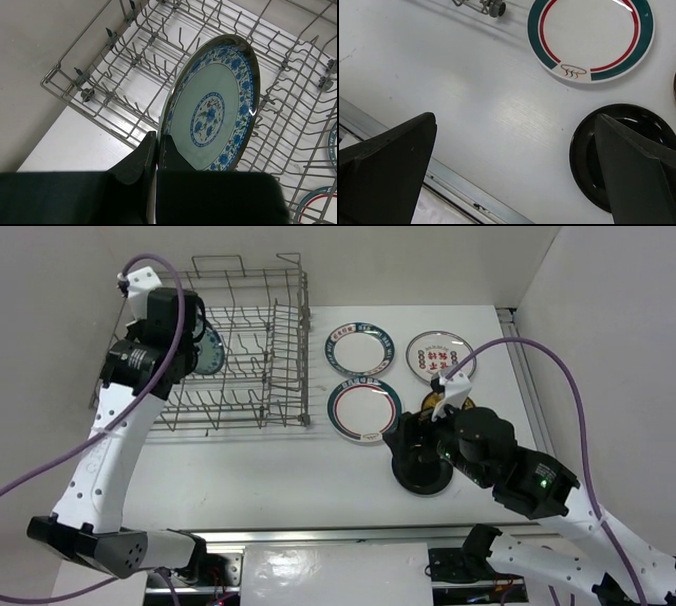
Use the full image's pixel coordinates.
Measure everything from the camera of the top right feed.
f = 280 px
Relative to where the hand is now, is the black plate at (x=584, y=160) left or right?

Should be right.

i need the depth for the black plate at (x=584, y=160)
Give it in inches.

About 15.5 in from the camera.

